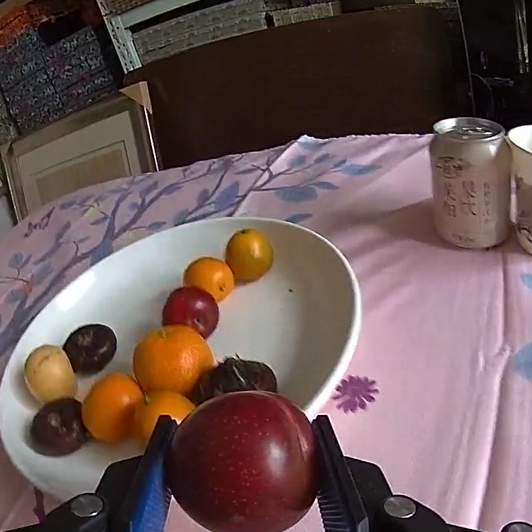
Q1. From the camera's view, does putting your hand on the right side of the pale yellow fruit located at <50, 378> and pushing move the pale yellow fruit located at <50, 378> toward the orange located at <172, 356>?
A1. no

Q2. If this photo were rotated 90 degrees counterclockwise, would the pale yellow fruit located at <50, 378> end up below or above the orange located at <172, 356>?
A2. below

